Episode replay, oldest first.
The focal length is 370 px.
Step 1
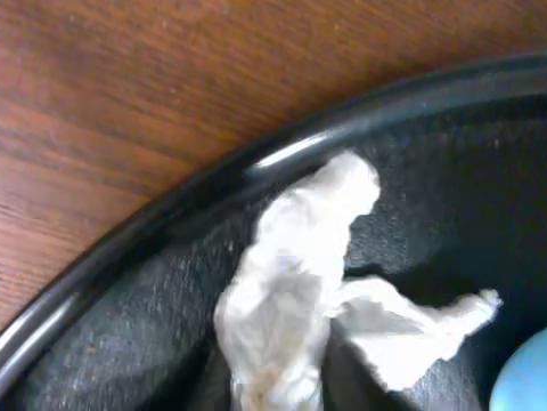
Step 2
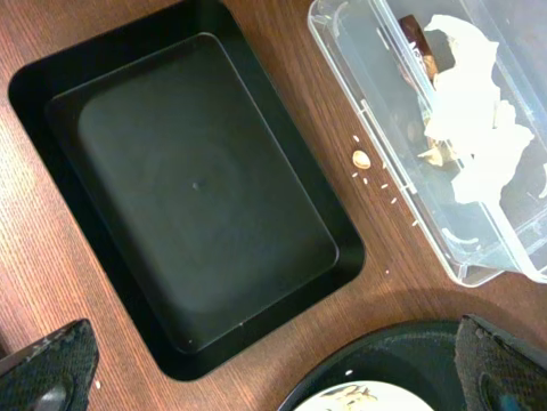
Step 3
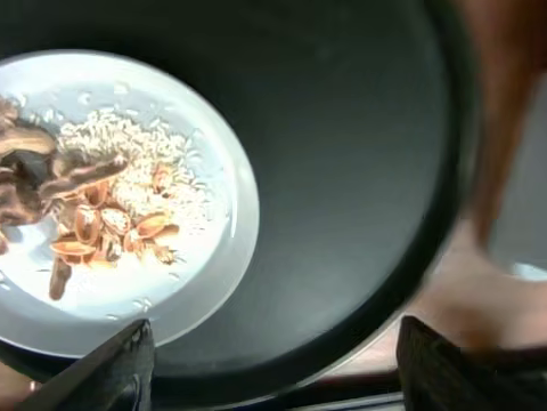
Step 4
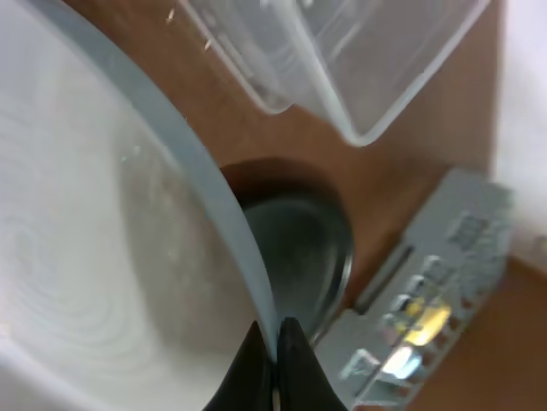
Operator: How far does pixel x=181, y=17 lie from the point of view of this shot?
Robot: 22.7 cm
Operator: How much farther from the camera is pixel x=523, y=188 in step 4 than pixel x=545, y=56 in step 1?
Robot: 73.8 cm
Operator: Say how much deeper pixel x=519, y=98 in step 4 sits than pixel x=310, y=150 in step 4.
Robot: 25.3 cm
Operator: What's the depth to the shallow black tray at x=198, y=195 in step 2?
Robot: 33.1 cm
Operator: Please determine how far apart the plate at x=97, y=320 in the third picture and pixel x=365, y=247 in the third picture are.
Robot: 20.7 cm
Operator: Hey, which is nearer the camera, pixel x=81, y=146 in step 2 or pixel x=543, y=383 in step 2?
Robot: pixel x=543, y=383 in step 2
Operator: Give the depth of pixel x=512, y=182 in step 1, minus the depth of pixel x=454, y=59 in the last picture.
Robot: -36.7 cm
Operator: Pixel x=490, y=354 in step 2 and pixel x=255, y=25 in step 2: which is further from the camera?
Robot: pixel x=255, y=25 in step 2
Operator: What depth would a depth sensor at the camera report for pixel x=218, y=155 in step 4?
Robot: 29.6 cm
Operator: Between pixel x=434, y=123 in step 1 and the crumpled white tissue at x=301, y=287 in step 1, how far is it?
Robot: 5.6 cm
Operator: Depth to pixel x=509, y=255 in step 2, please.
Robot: 27.0 cm
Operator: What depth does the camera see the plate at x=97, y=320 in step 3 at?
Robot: 25.1 cm
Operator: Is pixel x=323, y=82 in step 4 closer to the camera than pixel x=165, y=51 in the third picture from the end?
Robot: yes
